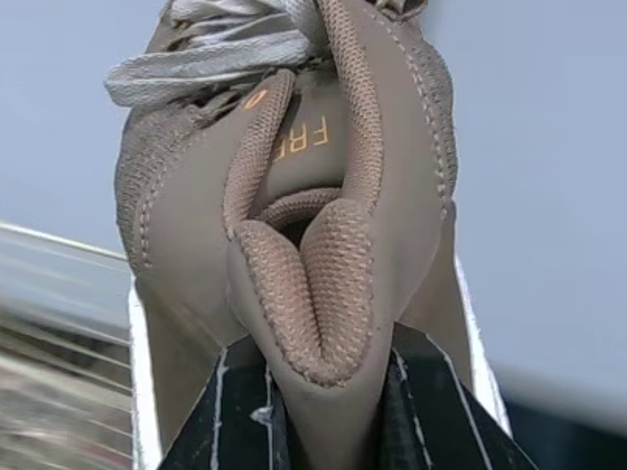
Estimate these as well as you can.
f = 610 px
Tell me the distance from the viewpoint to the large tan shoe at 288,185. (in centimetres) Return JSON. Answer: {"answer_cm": 10.7}
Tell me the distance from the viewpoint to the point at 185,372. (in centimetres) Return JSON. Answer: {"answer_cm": 10.4}
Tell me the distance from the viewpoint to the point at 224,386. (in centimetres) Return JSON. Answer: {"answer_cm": 6.7}
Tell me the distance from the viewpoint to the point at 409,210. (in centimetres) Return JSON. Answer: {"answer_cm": 9.2}
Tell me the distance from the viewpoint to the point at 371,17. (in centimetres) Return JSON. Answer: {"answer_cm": 11.0}
